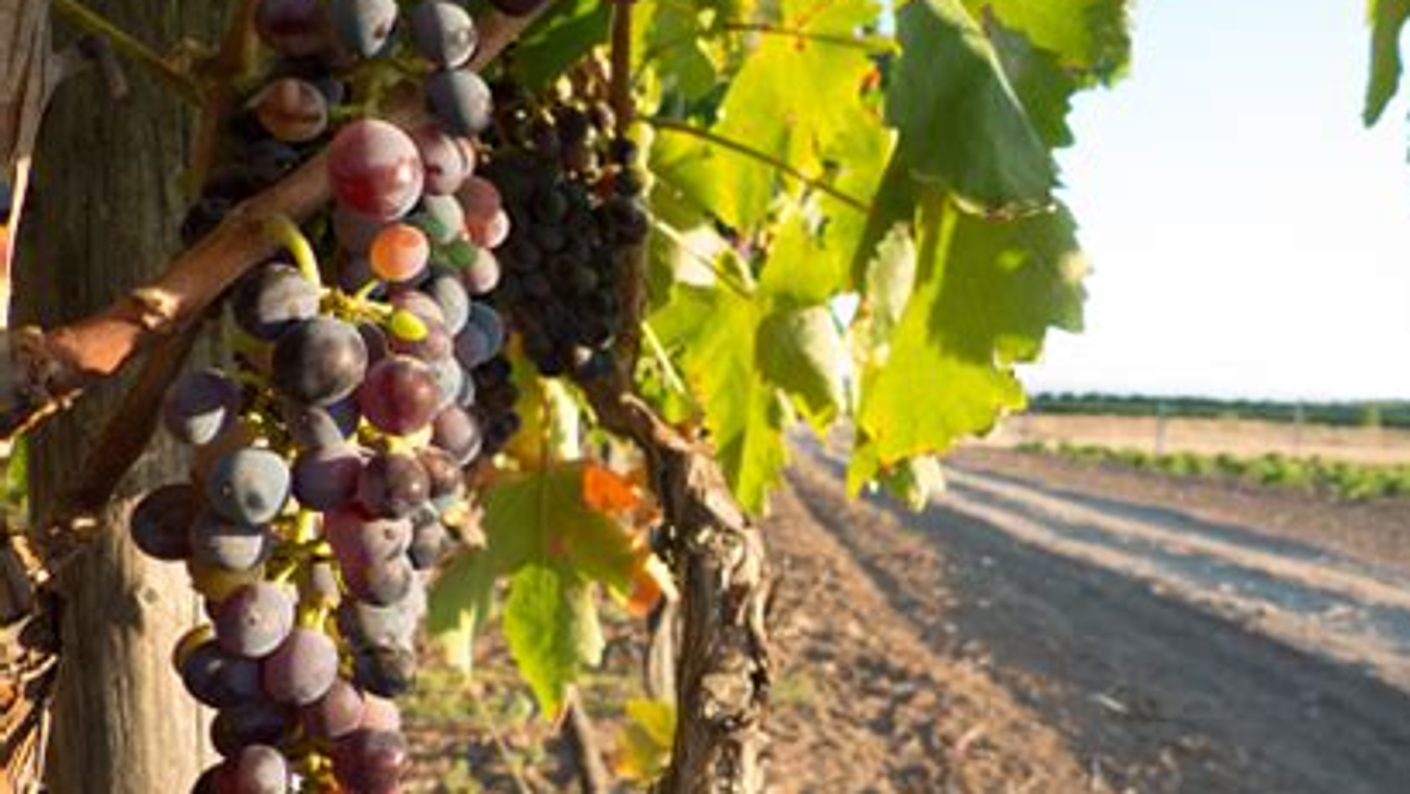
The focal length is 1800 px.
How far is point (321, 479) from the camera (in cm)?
32.2
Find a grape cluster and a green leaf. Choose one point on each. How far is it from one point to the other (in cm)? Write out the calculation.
Grape cluster: at (318, 520), depth ≈ 34.9 cm
Green leaf: at (961, 331), depth ≈ 49.5 cm
Difference in the image plane ≈ 14.5 cm
Depth difference = 49.5 − 34.9 = 14.6 cm
Total distance = √(difference in the image plane² + depth difference²) = √(14.5² + 14.6²) = 20.6 cm
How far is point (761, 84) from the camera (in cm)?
64.2
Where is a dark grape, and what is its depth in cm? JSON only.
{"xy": [376, 170], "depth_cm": 30.6}
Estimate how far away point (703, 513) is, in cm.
50.0
